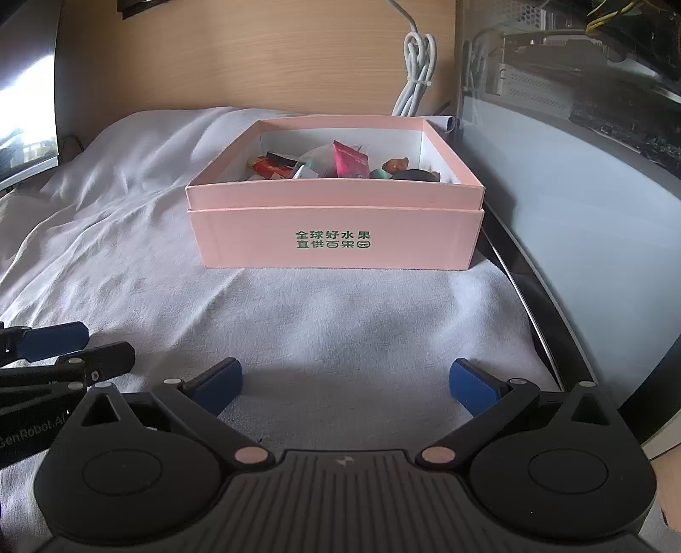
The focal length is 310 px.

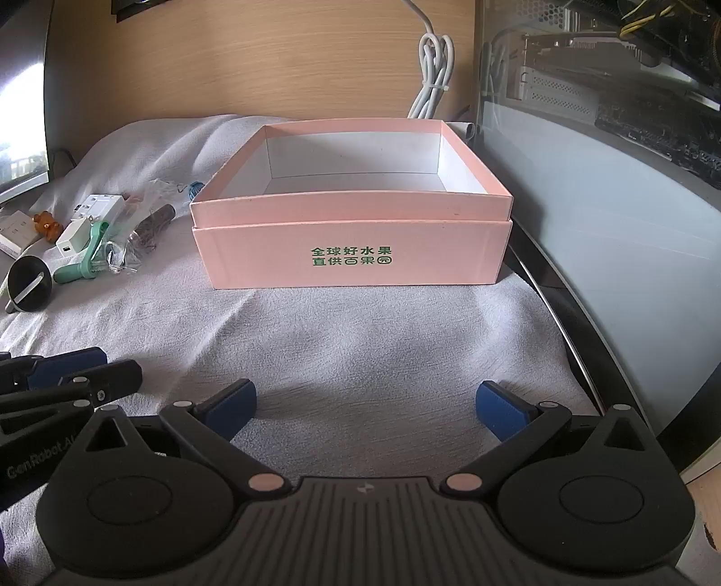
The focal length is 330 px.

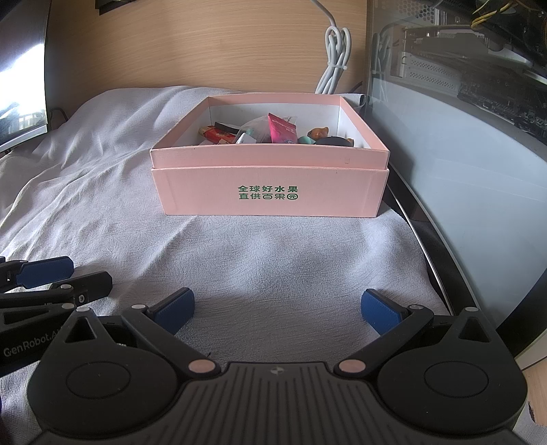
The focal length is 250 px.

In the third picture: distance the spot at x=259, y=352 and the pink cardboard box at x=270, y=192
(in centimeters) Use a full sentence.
The spot at x=259, y=352 and the pink cardboard box at x=270, y=192 are 12.7 cm apart.
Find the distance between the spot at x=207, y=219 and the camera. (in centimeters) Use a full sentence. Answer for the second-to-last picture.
The z-distance from the camera to the spot at x=207, y=219 is 18.4 cm.
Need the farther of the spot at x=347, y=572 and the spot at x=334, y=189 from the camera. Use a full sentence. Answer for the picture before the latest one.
Measured from the camera, the farther of the spot at x=347, y=572 and the spot at x=334, y=189 is the spot at x=334, y=189.
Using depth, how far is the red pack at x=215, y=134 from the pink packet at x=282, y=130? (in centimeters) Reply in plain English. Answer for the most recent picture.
Straight-line distance, the red pack at x=215, y=134 to the pink packet at x=282, y=130: 8.1 cm.
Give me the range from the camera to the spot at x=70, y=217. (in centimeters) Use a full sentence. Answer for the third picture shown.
The camera depth at the spot at x=70, y=217 is 22.5 cm.
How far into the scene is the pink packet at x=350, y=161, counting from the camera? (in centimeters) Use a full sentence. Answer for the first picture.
The picture puts the pink packet at x=350, y=161 at a depth of 26.0 cm.
